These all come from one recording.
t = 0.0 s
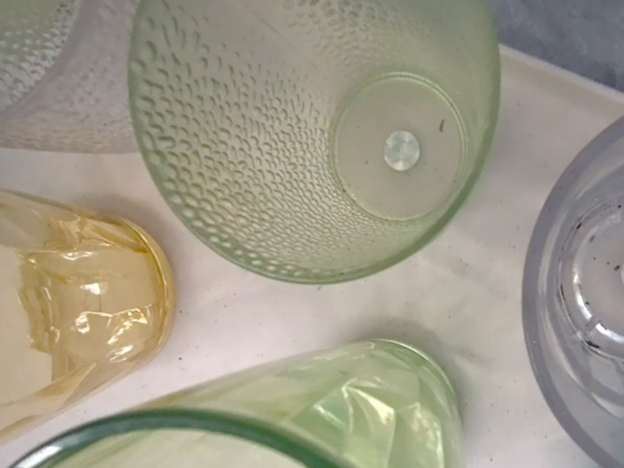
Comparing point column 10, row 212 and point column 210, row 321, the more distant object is point column 210, row 321.
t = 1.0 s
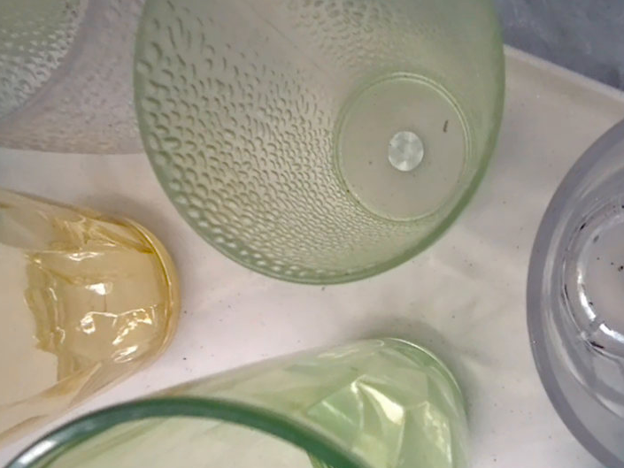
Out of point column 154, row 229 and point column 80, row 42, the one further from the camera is point column 154, row 229.
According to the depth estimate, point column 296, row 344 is 233 millimetres from the camera.
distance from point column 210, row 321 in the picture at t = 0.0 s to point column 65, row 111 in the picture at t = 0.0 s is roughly 107 millimetres
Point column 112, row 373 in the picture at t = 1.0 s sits 222 millimetres from the camera.
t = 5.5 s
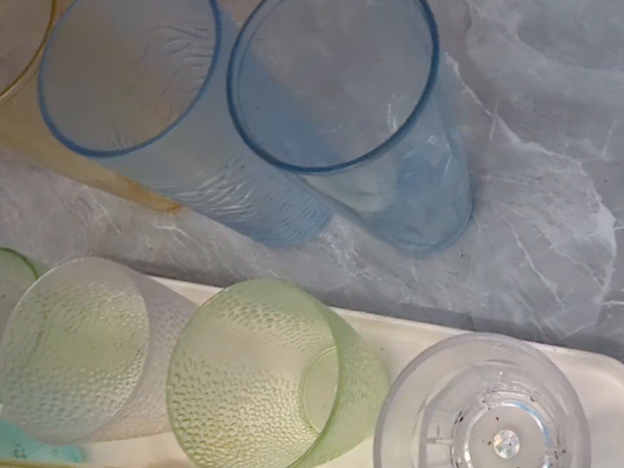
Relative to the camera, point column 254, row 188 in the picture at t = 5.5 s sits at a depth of 309 millimetres.
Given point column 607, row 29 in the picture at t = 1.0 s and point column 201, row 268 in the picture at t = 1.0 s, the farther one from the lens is point column 201, row 268 in the picture at t = 1.0 s.
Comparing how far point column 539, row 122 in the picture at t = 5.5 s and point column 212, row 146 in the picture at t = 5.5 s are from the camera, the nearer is point column 212, row 146 in the picture at t = 5.5 s.
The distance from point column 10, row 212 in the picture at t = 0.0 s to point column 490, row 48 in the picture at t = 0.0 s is 133 millimetres.
